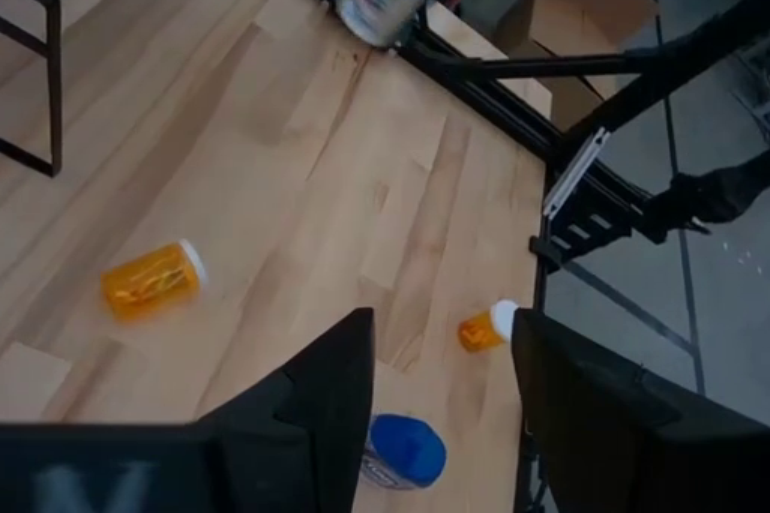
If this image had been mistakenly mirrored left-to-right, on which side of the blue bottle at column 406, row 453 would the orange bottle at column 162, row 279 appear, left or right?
right
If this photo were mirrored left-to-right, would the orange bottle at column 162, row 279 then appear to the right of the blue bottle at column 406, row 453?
yes
